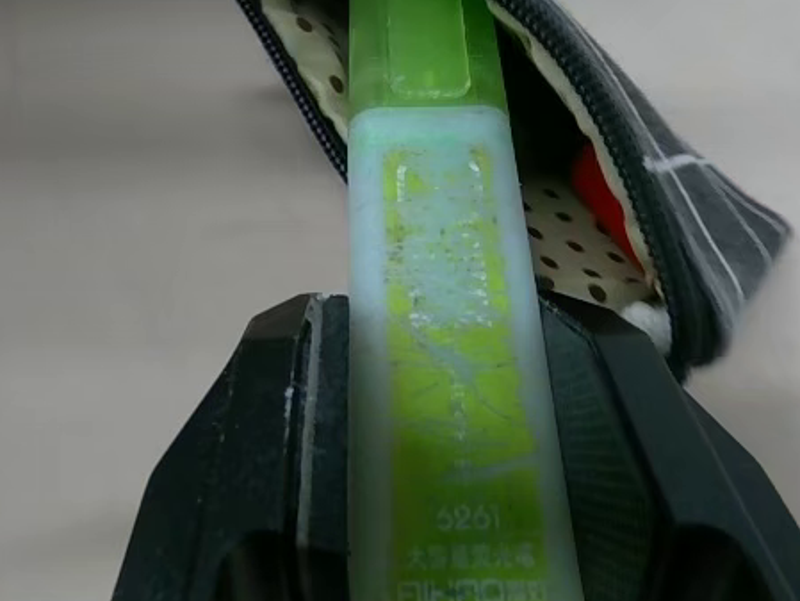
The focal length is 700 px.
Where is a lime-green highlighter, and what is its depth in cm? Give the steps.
Location: (457, 279)
Edges: (349, 323), (538, 311)
Span in pixels = sqrt((538 - 349)^2 + (323 - 311)^2) = 189 px
Physical span ≈ 2.3 cm
Depth = focal length * physical span / span in pixels = 700 * 2.3 / 189 = 8.5 cm
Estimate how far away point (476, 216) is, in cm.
9.0
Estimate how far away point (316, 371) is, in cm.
7.5
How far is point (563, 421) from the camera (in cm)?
7.6
